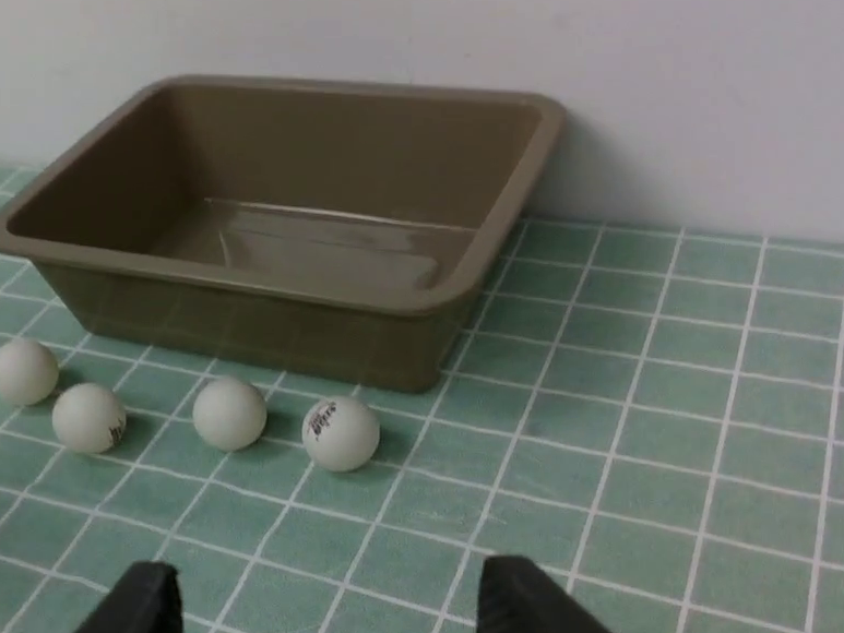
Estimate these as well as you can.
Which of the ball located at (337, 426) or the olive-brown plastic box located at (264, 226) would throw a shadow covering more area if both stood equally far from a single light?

the olive-brown plastic box

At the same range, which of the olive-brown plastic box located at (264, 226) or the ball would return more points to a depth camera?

the olive-brown plastic box

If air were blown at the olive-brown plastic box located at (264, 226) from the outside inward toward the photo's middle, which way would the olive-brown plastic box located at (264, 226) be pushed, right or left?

right

